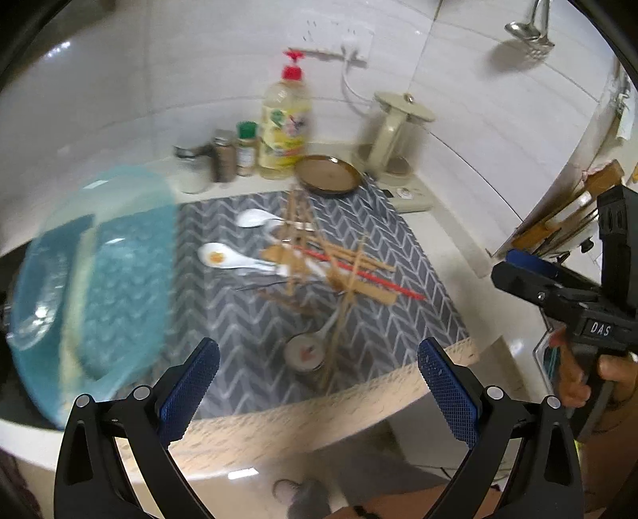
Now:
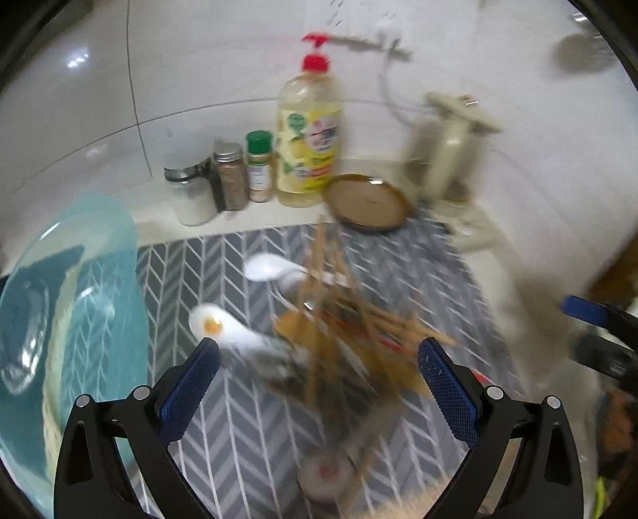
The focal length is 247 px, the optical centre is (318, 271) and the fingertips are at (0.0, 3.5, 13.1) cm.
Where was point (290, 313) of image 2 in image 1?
[273, 246]
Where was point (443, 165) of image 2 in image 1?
[382, 146]
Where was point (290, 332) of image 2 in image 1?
[273, 256]
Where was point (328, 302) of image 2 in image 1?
[299, 239]
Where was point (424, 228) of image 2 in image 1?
[371, 192]
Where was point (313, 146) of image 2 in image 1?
[288, 134]
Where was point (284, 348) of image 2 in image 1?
[270, 266]
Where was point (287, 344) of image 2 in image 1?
[272, 264]
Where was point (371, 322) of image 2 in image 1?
[331, 253]
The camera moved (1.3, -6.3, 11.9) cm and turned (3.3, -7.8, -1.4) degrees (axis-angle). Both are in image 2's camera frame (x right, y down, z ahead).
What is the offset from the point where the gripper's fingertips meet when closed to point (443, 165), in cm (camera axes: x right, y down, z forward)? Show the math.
Match in image 1: (382, 146)
Lens distortion: too large to triangulate
Depth ~ 25.7 cm
Right of the camera ~ 15.4 cm
Down from the camera ~ -13.1 cm
Offset = (right, down, depth) - fingertips = (15.4, -13.1, 25.7) - (0.0, 3.5, 13.1) = (15.4, -16.6, 12.6) cm
If I closed now, would that point be between the fingertips? no
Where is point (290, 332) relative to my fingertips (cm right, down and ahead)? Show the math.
Match in image 1: (273, 256)
Lens distortion: small
With the camera's turn undone = (273, 256) rotated by (-3.3, 7.8, 1.4) degrees = (307, 270)
Parallax in y = 270 - 332 = -62 px
Pixels from centre = 270 - 271 = -1 px
Depth = (focal length * move down - pixels from centre * move ahead) / parallax = (247 * (-6.3) - (-1) * 11.9) / (-62) = (-1556.1 - (-11.9)) / (-62) = -1544.2 / (-62) = 24.9 cm
Right of the camera ~ -3.0 cm
Down from the camera ~ 6.3 cm
Offset = (right, down, depth) - fingertips = (-3.0, 6.3, 24.9) - (0.0, 3.5, 13.1) = (-3.0, 2.8, 11.8) cm
If I closed now, would that point be between the fingertips? no
